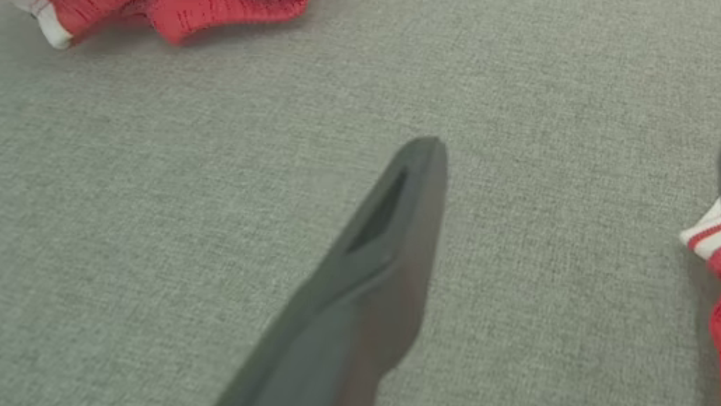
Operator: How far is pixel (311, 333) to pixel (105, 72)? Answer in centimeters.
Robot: Around 23.3 cm.
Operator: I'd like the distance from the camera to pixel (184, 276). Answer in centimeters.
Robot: 21.7 cm.
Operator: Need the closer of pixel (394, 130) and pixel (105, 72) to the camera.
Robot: Pixel (394, 130) is closer.
